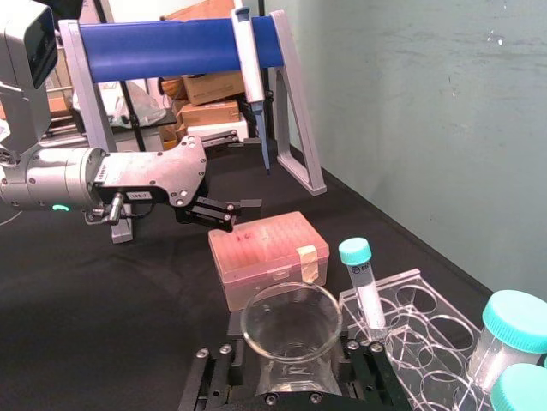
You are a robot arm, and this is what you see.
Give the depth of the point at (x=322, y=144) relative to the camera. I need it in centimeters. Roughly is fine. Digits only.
139
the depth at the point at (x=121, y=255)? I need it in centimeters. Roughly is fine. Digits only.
44
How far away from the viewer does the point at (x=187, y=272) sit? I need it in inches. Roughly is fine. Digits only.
16
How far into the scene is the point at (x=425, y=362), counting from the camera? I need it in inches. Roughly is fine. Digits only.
10
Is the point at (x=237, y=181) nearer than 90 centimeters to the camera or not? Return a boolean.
true
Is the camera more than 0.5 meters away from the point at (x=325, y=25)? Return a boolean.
true
